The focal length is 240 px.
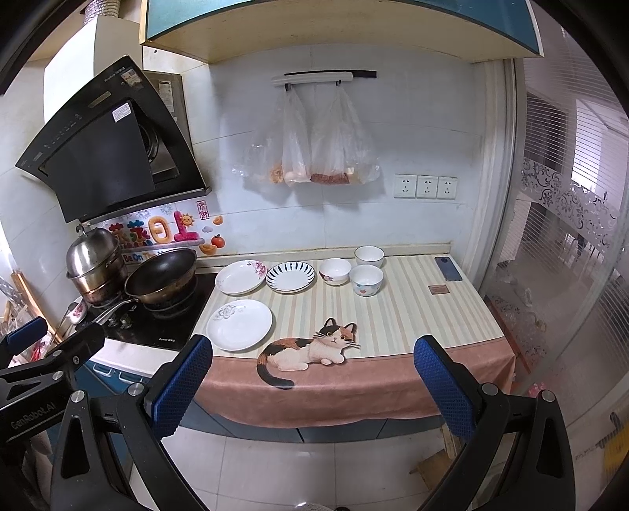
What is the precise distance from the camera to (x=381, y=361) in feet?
2.03

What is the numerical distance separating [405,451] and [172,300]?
131.4 centimetres

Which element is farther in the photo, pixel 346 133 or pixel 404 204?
pixel 404 204

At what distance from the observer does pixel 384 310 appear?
772 millimetres

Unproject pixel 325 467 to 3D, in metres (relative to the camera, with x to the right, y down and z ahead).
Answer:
(0.055, 1.036, 0.916)

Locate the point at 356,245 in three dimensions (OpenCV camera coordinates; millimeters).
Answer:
(176, -80, 1024)

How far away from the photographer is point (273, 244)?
1027 mm

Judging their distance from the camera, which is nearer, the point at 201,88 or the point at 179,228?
the point at 201,88

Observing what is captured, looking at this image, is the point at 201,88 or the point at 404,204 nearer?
the point at 201,88

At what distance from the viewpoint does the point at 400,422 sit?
82.9cm

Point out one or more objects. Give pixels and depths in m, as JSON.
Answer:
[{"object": "heart-patterned bowl", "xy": [365, 280], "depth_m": 0.831}, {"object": "blue-striped plate", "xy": [289, 278], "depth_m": 0.957}, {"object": "red-flowered bowl", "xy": [335, 272], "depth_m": 0.912}, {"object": "plain white bowl", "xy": [369, 255], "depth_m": 0.942}, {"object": "pink-flowered plate", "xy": [240, 278], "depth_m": 0.979}, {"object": "grey flower", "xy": [238, 325], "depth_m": 0.765}]

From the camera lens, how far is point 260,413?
631 millimetres

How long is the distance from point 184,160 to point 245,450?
1400mm

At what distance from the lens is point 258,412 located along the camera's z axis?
2.071 feet

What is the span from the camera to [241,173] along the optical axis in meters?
0.78

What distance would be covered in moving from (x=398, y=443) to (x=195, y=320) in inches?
45.73

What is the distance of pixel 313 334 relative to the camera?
0.72 m

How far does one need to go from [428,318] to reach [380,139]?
63.7 cm
